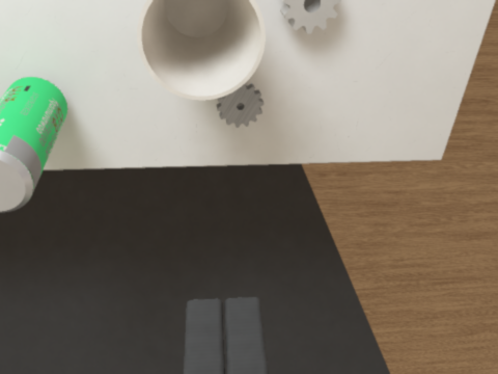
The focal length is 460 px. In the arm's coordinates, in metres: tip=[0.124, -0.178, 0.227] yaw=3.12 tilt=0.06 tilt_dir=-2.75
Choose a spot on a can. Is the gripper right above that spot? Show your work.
Can: at (10, 147)
Where the gripper would land: (192, 28)
Error right in the image ≈ -0.129 m
Error up in the image ≈ -0.041 m
Image right, in the arm's axes = (cos(yaw), sin(yaw)) = (cos(3.12), sin(3.12)) = (-1.000, 0.022)
Image up, in the arm's axes = (-sin(yaw), cos(yaw)) = (-0.022, -1.000)
Move = error right × image right + error up × image up = -0.129 × (-1.000, 0.022) + (-0.041) × (-0.022, -1.000) = (0.130, 0.038) m
Goal = tip + move = (0.124, -0.178) + (0.130, 0.038) = (0.254, -0.140) m
Length of the move = √(0.130² + 0.038²) = 0.135 m
Lined up (within 0.02 m)? 0.135 ≥ 0.02, so no
